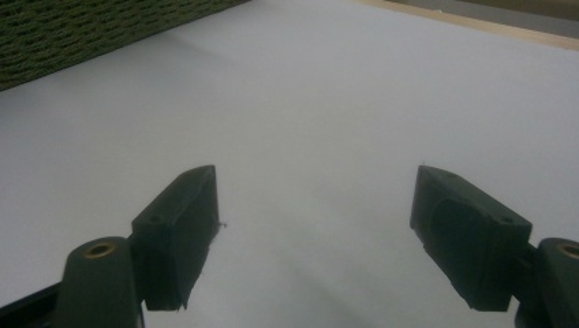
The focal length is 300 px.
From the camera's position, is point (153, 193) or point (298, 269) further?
point (153, 193)

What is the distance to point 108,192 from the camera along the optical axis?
203 mm

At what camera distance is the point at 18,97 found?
297 millimetres

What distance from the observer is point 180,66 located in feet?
1.08

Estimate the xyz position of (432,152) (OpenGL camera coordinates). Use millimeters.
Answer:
(105, 8, -217)

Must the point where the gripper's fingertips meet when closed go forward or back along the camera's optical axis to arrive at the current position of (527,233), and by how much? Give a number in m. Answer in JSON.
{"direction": "back", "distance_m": 0.048}

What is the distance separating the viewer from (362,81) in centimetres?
29.0

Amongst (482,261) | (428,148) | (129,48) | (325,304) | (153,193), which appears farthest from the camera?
(129,48)

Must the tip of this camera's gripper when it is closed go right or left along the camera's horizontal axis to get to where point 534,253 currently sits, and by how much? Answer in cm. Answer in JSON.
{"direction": "right", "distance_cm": 4.5}

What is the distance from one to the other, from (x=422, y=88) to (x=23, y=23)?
0.40 metres

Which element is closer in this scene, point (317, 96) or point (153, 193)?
point (153, 193)

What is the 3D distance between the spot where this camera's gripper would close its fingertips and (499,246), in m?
0.06

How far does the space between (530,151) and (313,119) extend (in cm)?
16.2

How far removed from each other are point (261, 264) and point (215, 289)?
27 millimetres

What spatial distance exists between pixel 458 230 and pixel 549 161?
191mm

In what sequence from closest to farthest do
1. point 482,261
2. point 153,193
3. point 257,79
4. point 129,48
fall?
point 482,261, point 153,193, point 257,79, point 129,48

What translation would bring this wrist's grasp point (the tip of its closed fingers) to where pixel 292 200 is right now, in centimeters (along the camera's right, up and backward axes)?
(-0.6, -1.7, -8.0)

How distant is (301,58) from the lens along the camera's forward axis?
0.33m

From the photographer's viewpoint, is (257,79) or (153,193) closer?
(153,193)

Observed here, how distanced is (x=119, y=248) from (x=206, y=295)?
100 mm

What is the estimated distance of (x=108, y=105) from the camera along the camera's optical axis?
11.00 inches

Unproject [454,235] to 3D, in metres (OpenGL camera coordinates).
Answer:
(0.043, -0.019, -0.077)

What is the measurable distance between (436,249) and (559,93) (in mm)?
281

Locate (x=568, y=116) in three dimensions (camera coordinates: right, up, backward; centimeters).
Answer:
(22.7, 3.8, -23.9)

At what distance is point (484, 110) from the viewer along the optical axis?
250 millimetres

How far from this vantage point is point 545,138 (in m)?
0.22

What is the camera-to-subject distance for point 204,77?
1.013 ft
